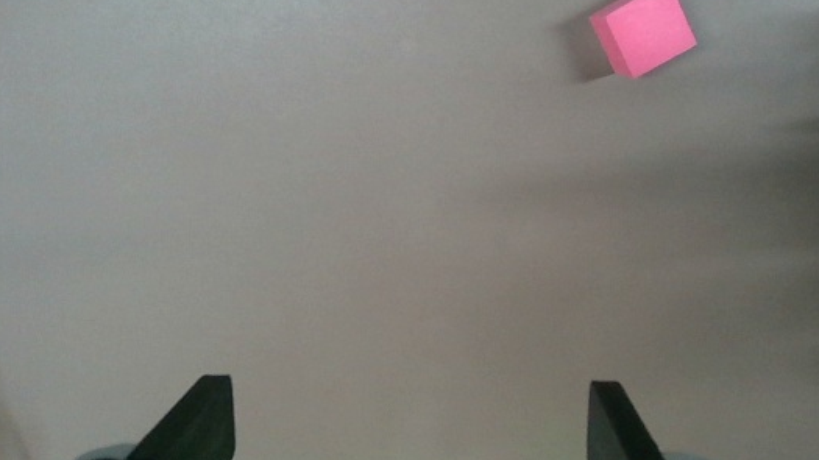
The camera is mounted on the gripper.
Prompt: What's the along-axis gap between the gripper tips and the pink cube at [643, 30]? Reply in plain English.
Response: Depth-wise, along the approach, the pink cube at [643, 30] lies in front of the fingers by 13.9 in.

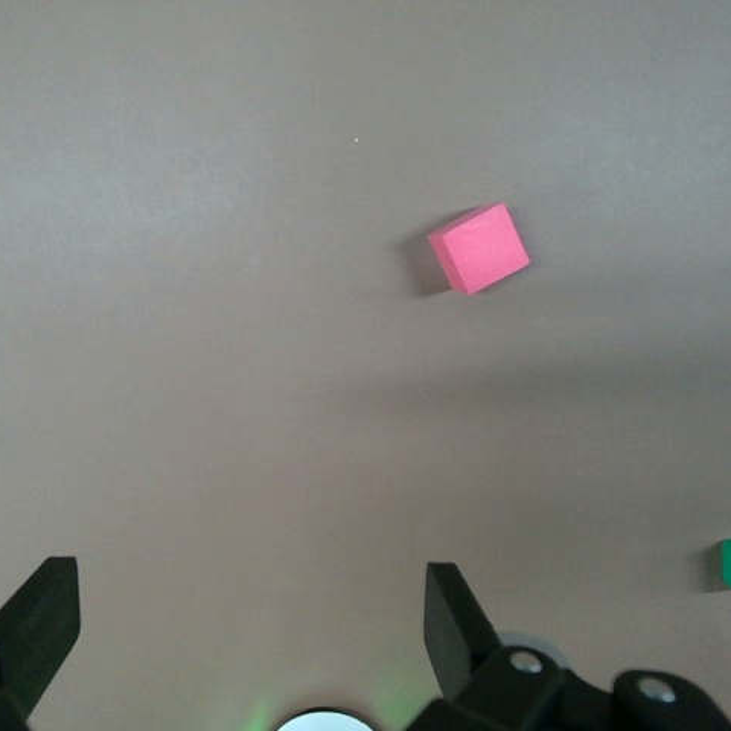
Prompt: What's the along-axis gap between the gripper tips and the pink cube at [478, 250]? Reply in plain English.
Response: Depth-wise, along the approach, the pink cube at [478, 250] lies in front of the fingers by 14.3 in.

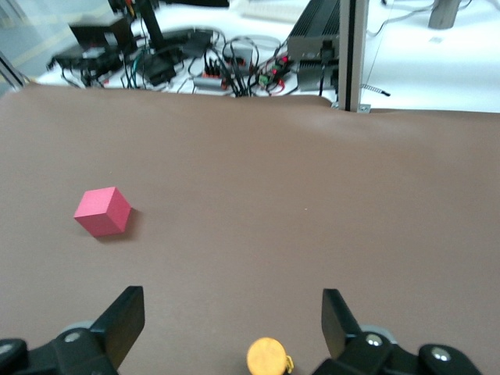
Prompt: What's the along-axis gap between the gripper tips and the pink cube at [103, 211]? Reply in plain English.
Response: Depth-wise, along the approach, the pink cube at [103, 211] lies in front of the fingers by 12.8 in.

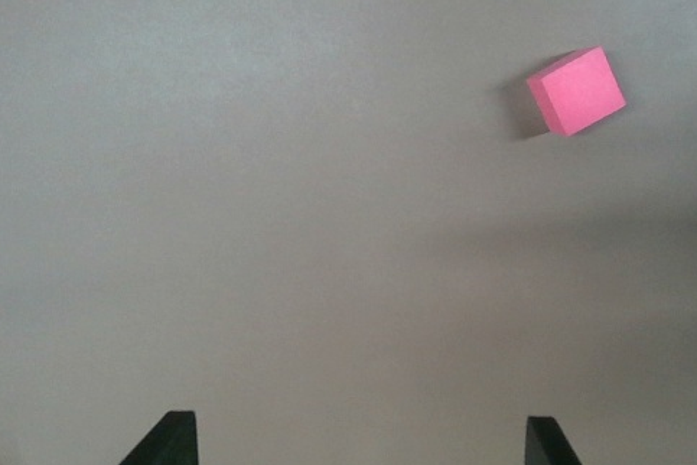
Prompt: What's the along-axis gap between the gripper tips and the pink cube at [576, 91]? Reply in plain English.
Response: Depth-wise, along the approach, the pink cube at [576, 91] lies in front of the fingers by 13.9 in.

